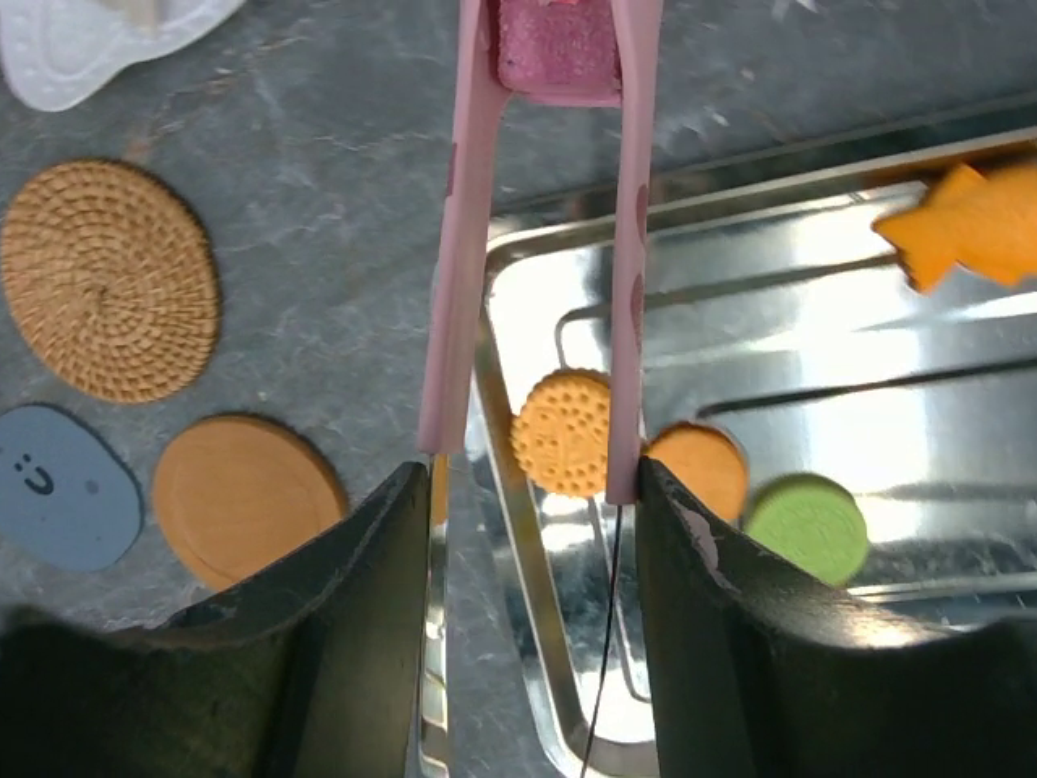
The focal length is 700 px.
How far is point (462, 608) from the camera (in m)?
0.31
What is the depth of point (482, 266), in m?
0.16
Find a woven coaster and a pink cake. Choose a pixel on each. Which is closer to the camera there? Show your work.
Woven coaster: at (107, 268), depth: about 27.8 cm
Pink cake: at (556, 57), depth: about 15.1 cm
Depths: 15.1 < 27.8
Answer: pink cake
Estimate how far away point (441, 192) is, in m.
0.25
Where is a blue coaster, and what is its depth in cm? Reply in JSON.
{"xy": [55, 493], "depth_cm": 32.3}
